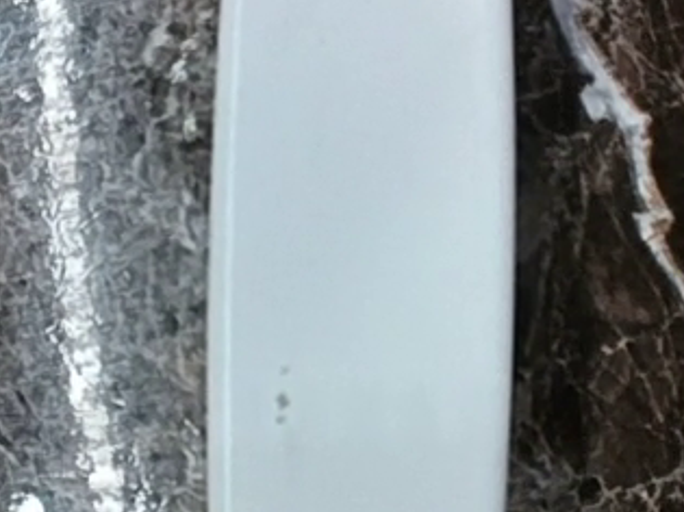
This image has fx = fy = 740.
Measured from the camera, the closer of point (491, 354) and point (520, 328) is point (491, 354).
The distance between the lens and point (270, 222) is 2.6 in.
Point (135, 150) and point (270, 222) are 1.5 in apart.
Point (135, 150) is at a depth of 3.8 in.
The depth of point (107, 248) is 3.8 in.
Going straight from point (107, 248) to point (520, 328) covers 2.2 in.
